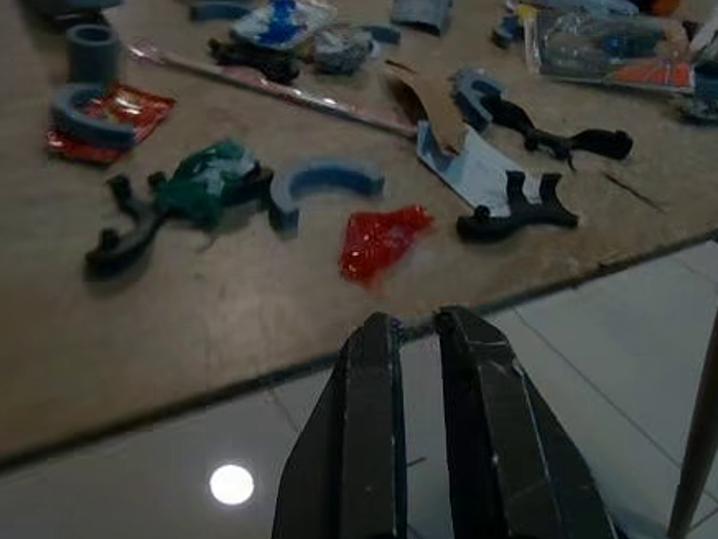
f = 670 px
The z-distance from the camera to the red wrapper at (384,241) is 34.2 cm.
The z-distance from the camera to pixel (468,142) is 43.5 cm.
The z-distance from the camera to pixel (219,9) is 55.1 cm.
The z-distance from the camera to pixel (226,231) is 34.2 cm.
The z-distance from the camera to pixel (43,325) is 27.3 cm.
